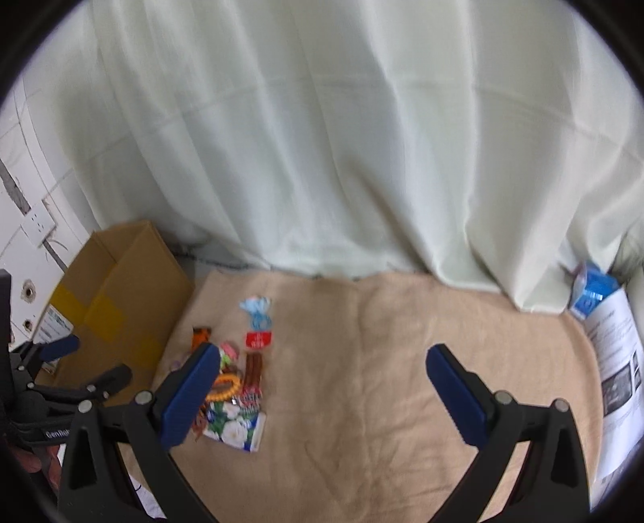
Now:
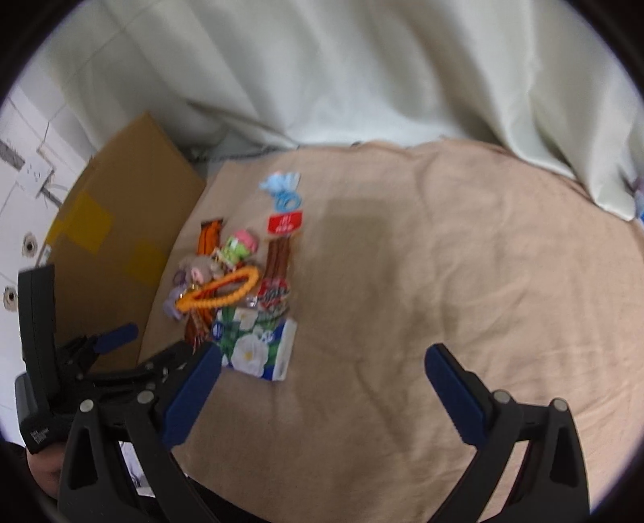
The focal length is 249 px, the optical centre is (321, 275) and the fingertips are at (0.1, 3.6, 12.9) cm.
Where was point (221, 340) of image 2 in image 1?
[213, 422]
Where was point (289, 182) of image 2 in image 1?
[262, 306]
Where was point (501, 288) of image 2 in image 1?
[411, 398]
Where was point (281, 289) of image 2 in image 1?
[256, 395]
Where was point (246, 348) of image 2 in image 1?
[232, 430]
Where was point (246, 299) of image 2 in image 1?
[231, 398]
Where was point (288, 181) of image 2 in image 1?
[261, 306]
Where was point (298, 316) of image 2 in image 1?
[267, 411]
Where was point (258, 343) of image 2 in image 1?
[240, 427]
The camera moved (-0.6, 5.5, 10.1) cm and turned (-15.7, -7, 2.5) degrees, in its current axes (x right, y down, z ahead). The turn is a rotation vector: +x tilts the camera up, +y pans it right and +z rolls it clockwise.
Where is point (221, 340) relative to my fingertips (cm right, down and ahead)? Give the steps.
Same point in image 1: (213, 422)
Lens distortion: too large to triangulate
Depth: about 19.1 cm
Right of the camera: about -8.4 cm
Down from the camera: about 5.4 cm
Offset = (right, down, depth) - fingertips = (-8.4, 5.4, 19.1) - (0.1, 3.6, 12.9) = (-8.5, 1.8, 6.2) cm
If I closed now, would that point be between the fingertips? no
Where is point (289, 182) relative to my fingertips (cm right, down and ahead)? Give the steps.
Same point in image 1: (262, 306)
Lens distortion: too large to triangulate
Depth: about 26.5 cm
Right of the camera: about -3.7 cm
Down from the camera: about -10.5 cm
Offset = (right, down, depth) - fingertips = (-3.7, -10.5, 26.5) - (0.1, 3.6, 12.9) = (-3.8, -14.1, 13.6) cm
If I closed now, would that point be between the fingertips? no
